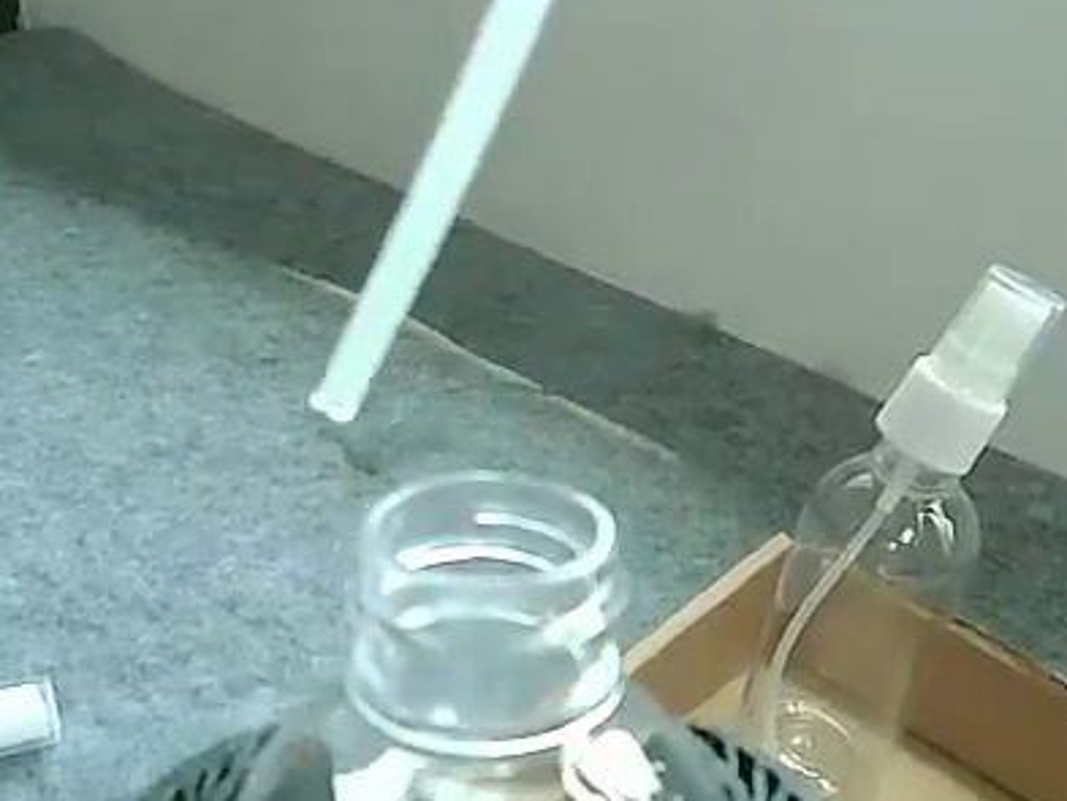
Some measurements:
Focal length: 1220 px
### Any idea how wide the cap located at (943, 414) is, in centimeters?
Somewhere near 1.8 centimeters.

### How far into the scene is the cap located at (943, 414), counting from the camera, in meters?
Roughly 0.260 meters.

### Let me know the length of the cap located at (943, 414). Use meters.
Maybe 0.043 meters.

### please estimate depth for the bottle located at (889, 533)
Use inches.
Maybe 11.0 inches.

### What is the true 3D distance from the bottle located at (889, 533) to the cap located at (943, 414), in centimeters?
~3.3 centimeters

